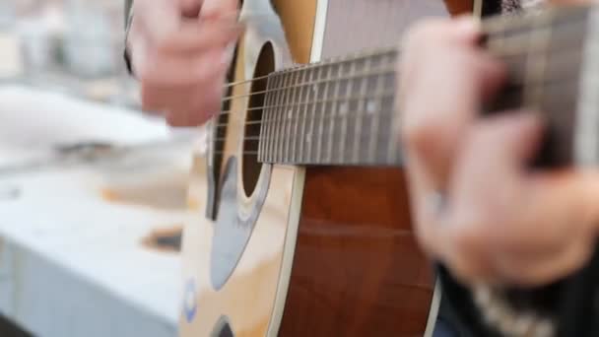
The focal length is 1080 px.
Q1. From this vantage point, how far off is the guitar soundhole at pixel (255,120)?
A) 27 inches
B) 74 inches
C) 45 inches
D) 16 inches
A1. A

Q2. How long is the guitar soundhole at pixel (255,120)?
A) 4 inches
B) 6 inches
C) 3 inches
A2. A

